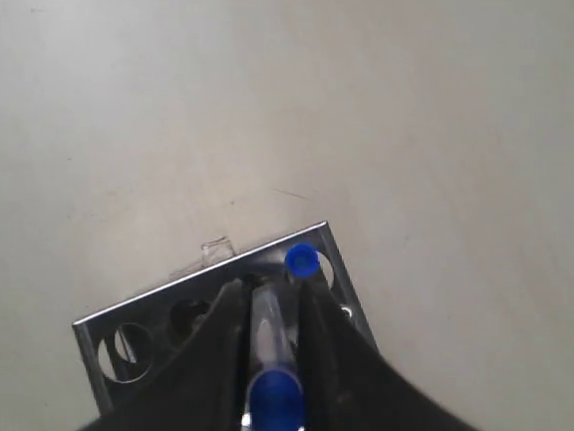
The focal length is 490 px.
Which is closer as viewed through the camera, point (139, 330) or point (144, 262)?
point (139, 330)

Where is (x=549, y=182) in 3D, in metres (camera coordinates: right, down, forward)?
(0.173, -0.022, 0.330)

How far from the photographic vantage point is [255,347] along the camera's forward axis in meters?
0.111

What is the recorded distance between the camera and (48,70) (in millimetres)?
286

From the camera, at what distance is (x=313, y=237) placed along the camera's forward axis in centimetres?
21.0

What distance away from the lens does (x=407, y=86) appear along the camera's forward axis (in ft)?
1.059

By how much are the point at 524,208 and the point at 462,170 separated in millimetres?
47

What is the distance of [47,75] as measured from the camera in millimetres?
285

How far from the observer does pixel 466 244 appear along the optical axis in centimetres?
31.5

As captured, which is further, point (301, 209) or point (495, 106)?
point (495, 106)

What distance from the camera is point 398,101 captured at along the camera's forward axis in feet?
1.050

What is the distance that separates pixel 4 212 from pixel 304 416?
9.38 inches

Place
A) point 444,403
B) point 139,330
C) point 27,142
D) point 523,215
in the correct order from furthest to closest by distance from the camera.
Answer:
point 523,215, point 444,403, point 27,142, point 139,330

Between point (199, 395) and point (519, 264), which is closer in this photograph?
point (199, 395)

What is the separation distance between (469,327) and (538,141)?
13.3cm

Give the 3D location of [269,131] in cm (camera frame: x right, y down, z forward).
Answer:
(-1.1, -5.3, 30.3)

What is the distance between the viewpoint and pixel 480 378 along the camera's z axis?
305 millimetres

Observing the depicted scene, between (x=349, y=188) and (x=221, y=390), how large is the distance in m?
0.242

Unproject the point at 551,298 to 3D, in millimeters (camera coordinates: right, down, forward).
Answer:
(167, 52, 319)

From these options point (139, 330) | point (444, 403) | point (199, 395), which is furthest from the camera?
point (444, 403)

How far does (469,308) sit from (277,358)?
0.236 metres

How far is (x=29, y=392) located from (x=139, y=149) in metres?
0.142

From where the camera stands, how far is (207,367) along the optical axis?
8.0 centimetres
